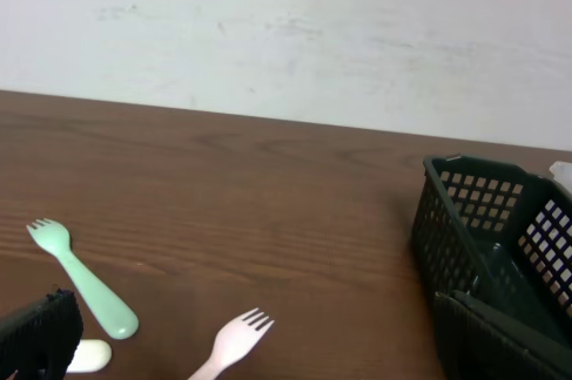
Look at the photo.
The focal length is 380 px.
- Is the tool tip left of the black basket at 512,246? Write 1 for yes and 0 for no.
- 1
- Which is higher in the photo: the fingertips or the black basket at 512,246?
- The black basket at 512,246 is higher in the photo.
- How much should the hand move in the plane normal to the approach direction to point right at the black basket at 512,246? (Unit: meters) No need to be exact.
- It's 0.27 meters to the right and 0.16 meters down in the gripper's frame.
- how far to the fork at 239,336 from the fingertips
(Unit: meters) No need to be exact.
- About 0.19 meters.
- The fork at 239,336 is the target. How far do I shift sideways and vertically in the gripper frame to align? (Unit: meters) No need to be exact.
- In the tool frame, pointing the fingers straight at the fork at 239,336 calls for a shift of 0.01 meters to the left and 0.15 meters down.
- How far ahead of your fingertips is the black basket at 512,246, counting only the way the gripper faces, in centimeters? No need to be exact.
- Estimated 25 centimeters.
